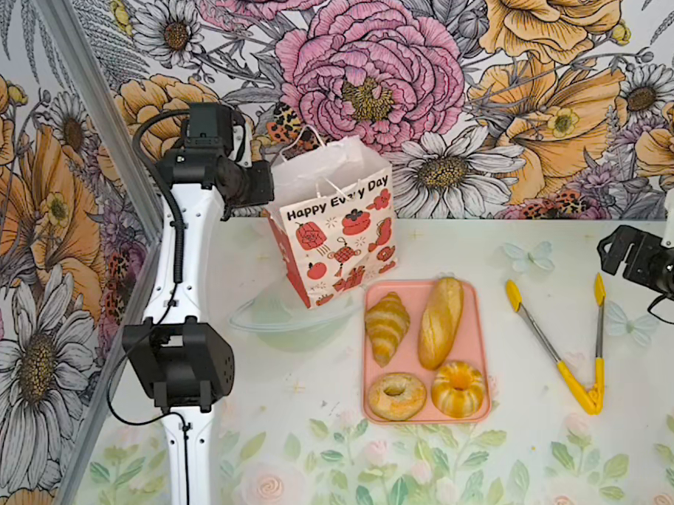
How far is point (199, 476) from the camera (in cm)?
65.4
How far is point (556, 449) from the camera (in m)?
0.916
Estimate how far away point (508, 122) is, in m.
1.082
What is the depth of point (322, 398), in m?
0.968
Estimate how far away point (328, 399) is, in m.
0.966
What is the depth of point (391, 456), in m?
0.905
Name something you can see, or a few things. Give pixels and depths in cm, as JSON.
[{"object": "yellow steel tongs", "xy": [593, 399], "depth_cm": 94.5}, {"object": "long bread roll", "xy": [444, 306], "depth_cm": 104.3}, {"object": "bundt cake bread", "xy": [458, 388], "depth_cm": 94.4}, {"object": "glazed donut", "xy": [392, 396], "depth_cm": 93.3}]
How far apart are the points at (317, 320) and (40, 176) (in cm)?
51.1
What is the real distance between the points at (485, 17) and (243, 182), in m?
0.484
